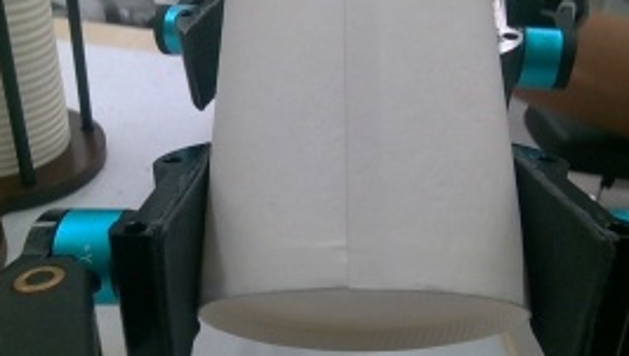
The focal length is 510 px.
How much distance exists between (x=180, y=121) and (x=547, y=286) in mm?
325

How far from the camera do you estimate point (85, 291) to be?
0.223 feet

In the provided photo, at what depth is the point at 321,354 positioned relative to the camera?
21.9cm

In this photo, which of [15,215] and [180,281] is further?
[15,215]

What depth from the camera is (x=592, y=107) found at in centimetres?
32.9

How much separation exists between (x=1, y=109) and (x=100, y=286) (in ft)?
0.705

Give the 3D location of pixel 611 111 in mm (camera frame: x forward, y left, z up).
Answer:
(328, -190, 42)

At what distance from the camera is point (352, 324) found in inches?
3.49

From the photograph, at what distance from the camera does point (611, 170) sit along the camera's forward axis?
0.355 m

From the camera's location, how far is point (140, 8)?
2599 mm

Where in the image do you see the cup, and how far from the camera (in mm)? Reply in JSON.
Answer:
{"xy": [363, 116], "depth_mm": 81}

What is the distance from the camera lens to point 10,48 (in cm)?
23.3

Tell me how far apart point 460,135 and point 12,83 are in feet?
0.763

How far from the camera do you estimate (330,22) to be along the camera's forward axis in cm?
8.6

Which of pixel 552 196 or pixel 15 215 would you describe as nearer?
pixel 552 196

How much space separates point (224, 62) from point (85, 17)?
189.4 cm

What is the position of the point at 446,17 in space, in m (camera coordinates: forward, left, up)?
(0.088, -0.023, 0.028)

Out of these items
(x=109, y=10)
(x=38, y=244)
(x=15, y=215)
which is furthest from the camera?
(x=109, y=10)
